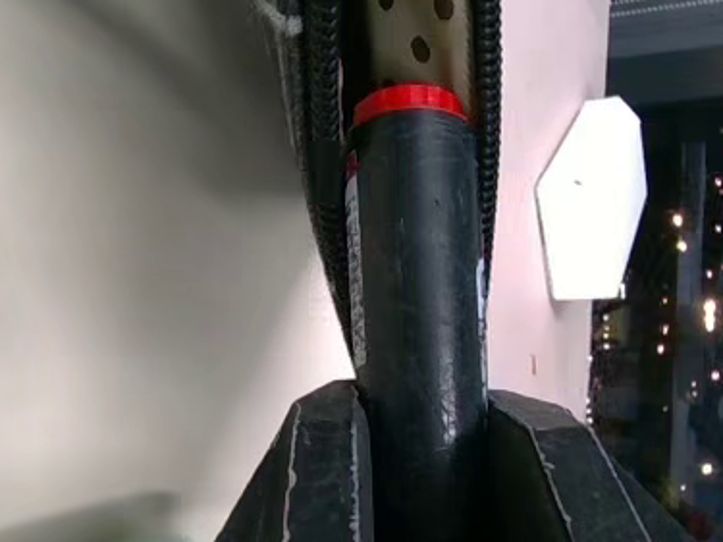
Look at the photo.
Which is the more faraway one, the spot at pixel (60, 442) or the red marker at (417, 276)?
the spot at pixel (60, 442)
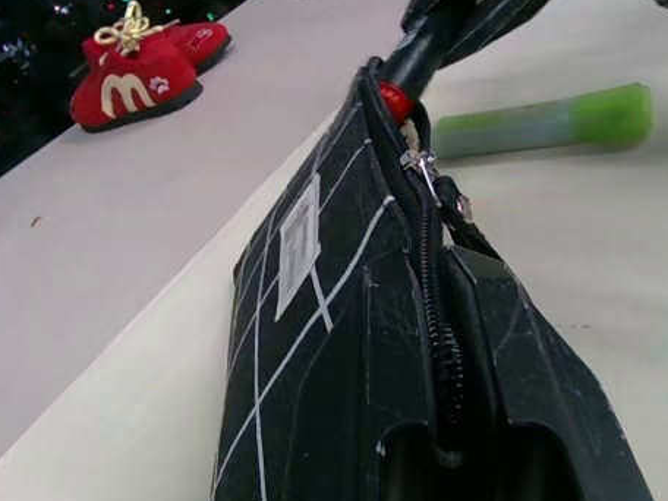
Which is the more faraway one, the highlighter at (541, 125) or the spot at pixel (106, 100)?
the spot at pixel (106, 100)
